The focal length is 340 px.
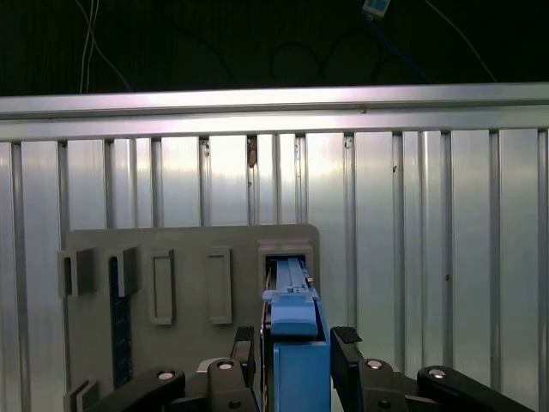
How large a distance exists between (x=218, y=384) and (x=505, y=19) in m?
1.416

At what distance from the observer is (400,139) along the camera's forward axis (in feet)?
0.931

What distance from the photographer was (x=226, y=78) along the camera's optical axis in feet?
3.646

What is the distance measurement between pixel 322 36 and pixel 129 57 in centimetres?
64.2

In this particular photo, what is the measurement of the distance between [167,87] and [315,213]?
3.309 ft

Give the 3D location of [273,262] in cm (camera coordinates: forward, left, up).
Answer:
(25.2, -0.1, -3.9)

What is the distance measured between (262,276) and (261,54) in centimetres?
101.8

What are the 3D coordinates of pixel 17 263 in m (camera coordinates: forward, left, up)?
(0.287, 0.217, -0.046)

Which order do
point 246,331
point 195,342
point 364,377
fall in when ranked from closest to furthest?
point 364,377
point 246,331
point 195,342

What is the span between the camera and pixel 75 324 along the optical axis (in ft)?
0.922

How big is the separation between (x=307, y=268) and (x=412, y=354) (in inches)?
4.93

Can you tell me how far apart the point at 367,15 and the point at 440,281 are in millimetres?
1072

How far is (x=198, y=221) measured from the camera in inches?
11.12

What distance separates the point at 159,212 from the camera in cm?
28.6

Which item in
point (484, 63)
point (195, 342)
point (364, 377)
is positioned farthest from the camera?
point (484, 63)

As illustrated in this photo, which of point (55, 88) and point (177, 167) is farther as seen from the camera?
point (55, 88)

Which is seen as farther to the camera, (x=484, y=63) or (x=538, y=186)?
(x=484, y=63)

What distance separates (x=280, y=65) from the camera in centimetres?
110.3

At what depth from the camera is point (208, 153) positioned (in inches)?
11.36

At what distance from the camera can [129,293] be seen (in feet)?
0.858

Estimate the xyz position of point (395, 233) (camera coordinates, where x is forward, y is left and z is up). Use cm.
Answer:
(28.5, -10.3, -1.9)

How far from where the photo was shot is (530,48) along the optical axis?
3.574 feet

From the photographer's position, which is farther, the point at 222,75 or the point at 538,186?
the point at 222,75
